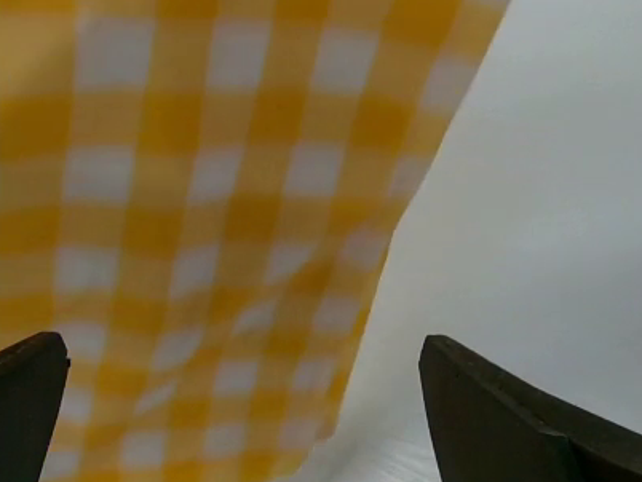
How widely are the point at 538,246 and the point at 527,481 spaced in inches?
17.43

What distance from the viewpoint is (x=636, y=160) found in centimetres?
52.3

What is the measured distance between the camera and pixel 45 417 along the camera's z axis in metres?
0.131

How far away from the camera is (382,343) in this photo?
50.6 centimetres

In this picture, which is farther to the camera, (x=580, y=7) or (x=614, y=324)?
(x=580, y=7)

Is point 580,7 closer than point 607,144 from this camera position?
No

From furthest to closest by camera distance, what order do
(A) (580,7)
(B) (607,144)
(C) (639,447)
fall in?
(A) (580,7) > (B) (607,144) > (C) (639,447)

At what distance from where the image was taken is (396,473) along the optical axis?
18.03 inches

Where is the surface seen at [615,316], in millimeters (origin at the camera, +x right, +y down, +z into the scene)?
(212, 56, 471)

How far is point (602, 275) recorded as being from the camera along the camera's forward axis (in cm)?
48.7

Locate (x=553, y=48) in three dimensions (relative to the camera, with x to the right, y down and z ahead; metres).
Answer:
(0.209, -0.174, 0.594)

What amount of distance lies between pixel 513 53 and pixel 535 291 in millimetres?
240

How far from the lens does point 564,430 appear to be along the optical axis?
0.089 metres

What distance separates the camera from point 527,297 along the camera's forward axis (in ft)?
1.620

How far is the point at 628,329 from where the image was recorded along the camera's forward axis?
463 mm

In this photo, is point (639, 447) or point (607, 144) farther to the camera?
point (607, 144)

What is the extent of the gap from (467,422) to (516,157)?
0.465 metres

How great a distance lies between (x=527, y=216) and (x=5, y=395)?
1.554 ft

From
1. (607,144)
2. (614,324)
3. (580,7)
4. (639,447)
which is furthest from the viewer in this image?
(580,7)

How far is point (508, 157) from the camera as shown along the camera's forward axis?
1.811 ft

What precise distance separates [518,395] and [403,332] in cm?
40.6

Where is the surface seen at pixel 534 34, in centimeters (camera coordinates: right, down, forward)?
(19.6, -19.2, 60.8)

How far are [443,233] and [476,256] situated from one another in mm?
34
